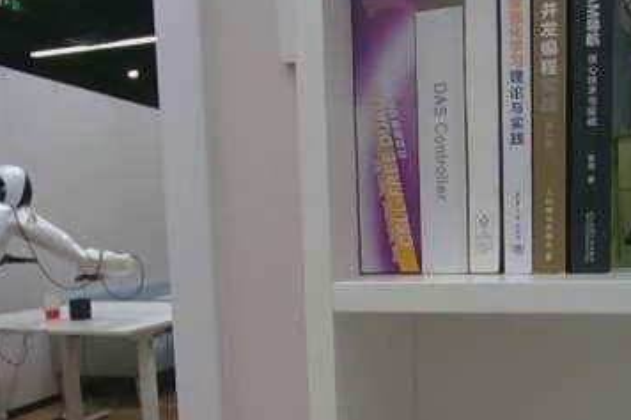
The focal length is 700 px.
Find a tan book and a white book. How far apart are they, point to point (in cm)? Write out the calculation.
Tan book: pixel (553, 252), depth ≈ 43.2 cm
White book: pixel (444, 155), depth ≈ 45.1 cm
Gap across the image ≈ 9.2 cm
Depth gap = 45.1 - 43.2 = 1.9 cm
Distance = √(gap across the image² + depth gap²) = √(9.2² + 1.9²) = 9.4 cm
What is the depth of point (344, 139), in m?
0.448
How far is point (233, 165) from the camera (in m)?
0.706
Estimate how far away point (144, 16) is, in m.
6.232
